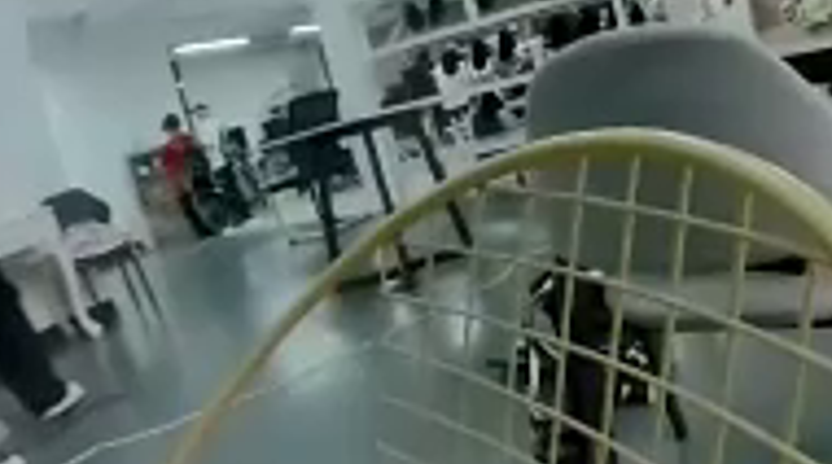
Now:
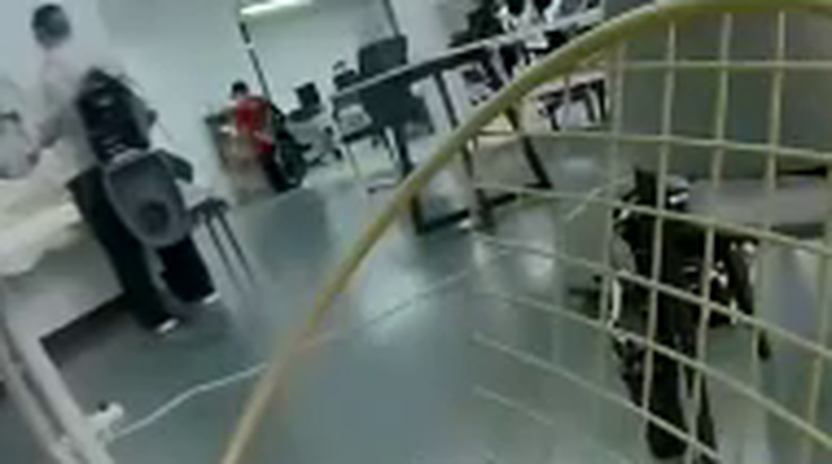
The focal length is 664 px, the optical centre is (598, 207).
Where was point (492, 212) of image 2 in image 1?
[416, 272]
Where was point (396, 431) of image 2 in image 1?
out of view
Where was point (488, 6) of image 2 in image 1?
[423, 64]
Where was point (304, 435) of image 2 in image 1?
out of view
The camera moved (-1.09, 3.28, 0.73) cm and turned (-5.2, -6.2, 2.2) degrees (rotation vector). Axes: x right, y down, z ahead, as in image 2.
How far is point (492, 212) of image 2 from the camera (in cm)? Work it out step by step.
Match in image 1: (416, 272)
Lens distortion: small
With the camera's turn undone = (416, 272) rotated by (5.2, 6.2, -2.2) degrees = (493, 216)
Disparity in y = 216 − 212 = 4 px, too small to triangulate
Estimated depth ≈ 286.6 cm
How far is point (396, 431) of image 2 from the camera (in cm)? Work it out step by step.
Match in image 1: out of view, so can't triangulate
Estimated depth ≈ 142.7 cm
